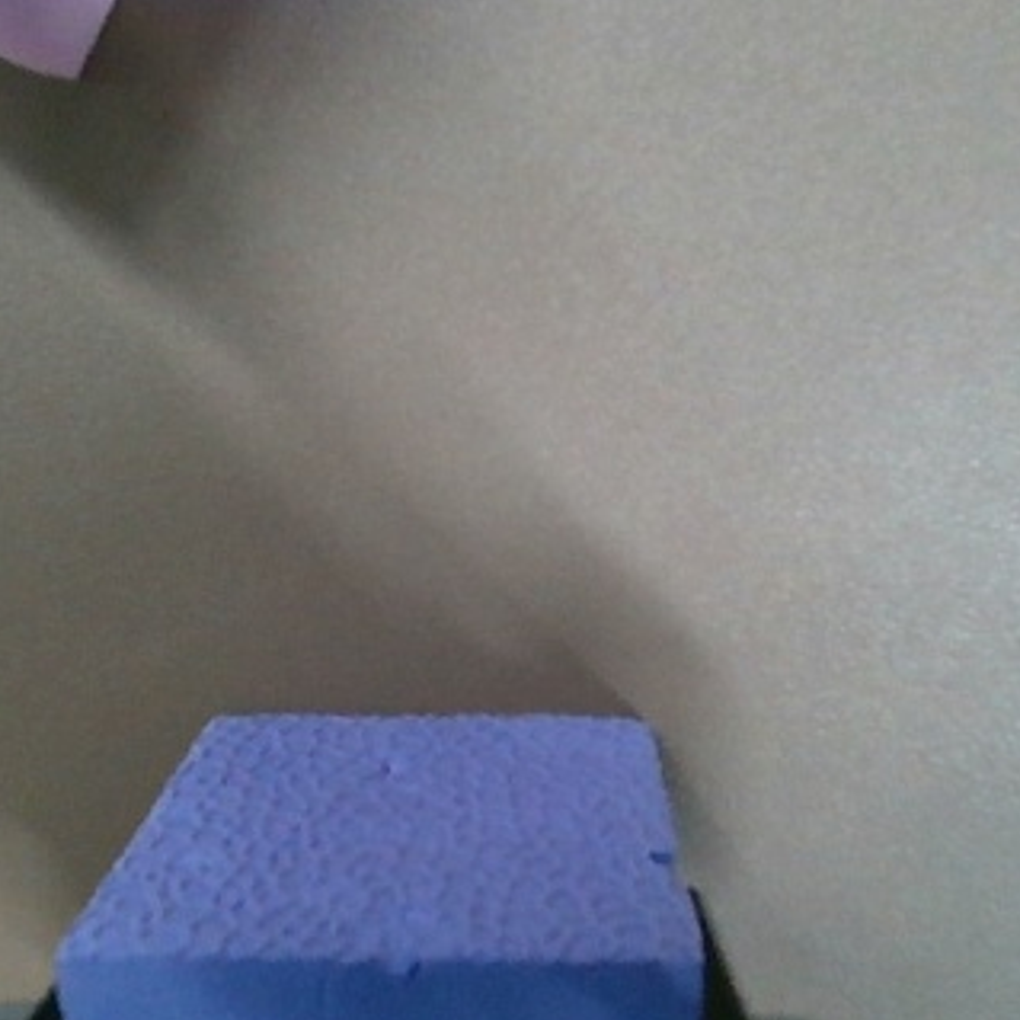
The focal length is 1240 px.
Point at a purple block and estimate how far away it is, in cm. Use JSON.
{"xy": [378, 983], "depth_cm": 11.1}
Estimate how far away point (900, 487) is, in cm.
15.7
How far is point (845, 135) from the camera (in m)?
0.148
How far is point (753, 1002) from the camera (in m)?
0.175
